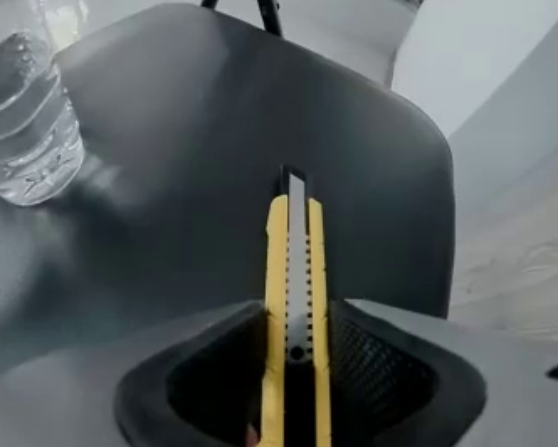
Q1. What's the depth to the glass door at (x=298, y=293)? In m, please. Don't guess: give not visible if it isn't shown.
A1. not visible

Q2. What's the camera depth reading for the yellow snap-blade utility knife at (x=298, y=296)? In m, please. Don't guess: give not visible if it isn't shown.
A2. 0.130

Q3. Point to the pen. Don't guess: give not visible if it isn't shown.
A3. not visible

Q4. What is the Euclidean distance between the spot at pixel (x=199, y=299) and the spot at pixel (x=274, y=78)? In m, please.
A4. 0.187

